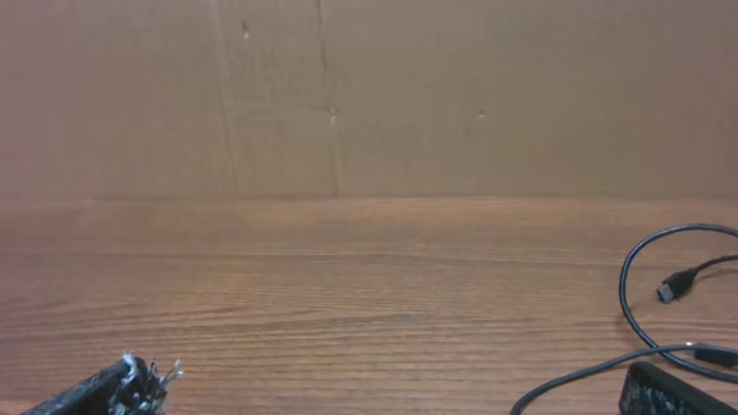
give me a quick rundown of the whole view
Wood-grain tabletop with a plain brown upright panel behind it. Dark cables with connector ends lie at the right, and the middle of the table is empty. Dark gripper tips poke in at the bottom corners, the left one with a frayed-looking end.
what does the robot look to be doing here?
Possibly a cable handling job, though nothing is gripped and the task isn't clear from this frame.
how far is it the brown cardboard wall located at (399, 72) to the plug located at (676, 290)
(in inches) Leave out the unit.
15.1
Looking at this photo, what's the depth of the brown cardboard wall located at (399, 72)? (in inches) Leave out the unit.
22.9
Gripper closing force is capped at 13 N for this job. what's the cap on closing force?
13 N
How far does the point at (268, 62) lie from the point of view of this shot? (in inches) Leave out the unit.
23.9
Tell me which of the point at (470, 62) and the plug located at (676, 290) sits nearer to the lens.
plug located at (676, 290)
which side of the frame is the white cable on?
right side, but it's black
